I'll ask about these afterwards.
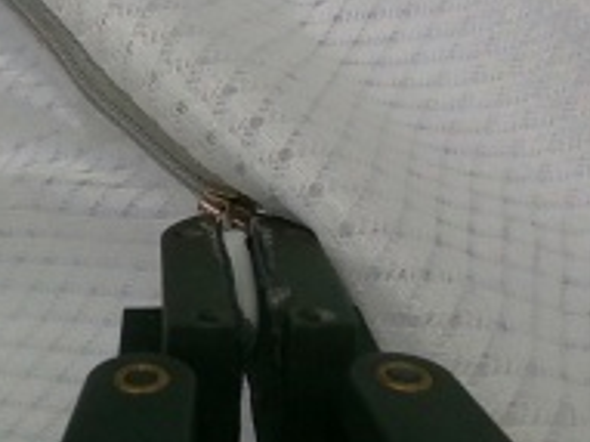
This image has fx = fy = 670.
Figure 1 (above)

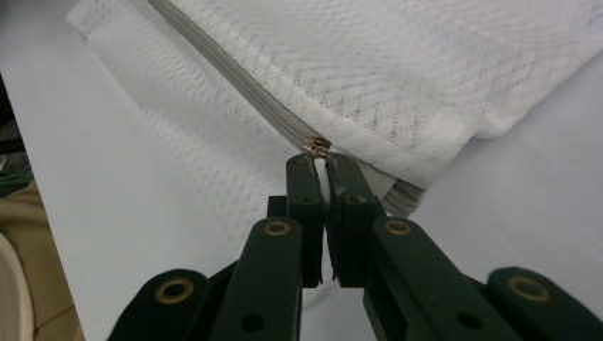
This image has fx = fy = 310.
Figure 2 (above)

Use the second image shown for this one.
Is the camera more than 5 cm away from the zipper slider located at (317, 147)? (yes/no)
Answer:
Yes.
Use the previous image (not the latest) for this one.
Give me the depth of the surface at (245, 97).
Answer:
10.9 cm.
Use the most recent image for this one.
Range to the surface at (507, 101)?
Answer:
13.0 cm.
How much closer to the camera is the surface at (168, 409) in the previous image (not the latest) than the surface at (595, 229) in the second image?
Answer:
4.2 cm.
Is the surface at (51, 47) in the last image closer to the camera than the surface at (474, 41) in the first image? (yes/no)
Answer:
No.
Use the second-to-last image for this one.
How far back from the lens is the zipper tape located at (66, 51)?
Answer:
12.9 cm.
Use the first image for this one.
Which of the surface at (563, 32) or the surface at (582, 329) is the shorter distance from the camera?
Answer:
The surface at (582, 329).
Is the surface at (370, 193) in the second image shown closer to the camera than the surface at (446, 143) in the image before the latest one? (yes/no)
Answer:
Yes.
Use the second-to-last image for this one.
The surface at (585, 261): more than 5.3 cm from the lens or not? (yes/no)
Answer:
Yes.
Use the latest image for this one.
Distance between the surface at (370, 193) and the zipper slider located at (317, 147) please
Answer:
4.3 cm.
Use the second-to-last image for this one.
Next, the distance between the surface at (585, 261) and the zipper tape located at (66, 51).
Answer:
10.4 cm.
